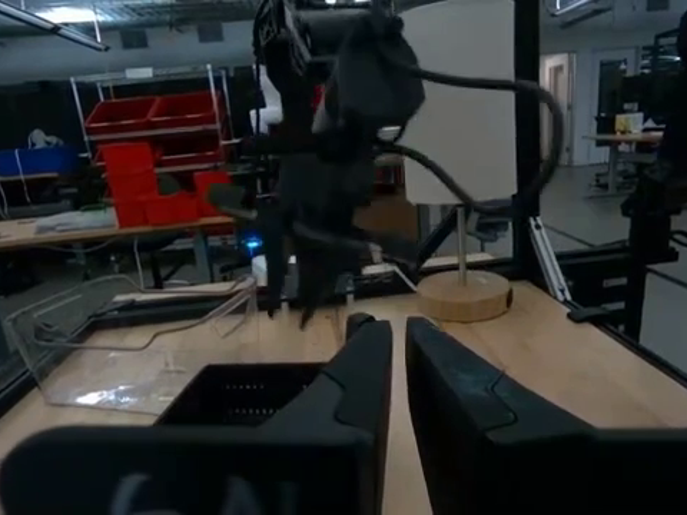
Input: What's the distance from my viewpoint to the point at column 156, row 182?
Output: 236.7 centimeters.
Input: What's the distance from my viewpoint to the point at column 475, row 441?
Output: 6.3 centimeters.
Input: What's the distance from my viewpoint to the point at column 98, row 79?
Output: 465.7 centimeters.
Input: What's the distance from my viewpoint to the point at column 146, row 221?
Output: 235.1 centimeters.
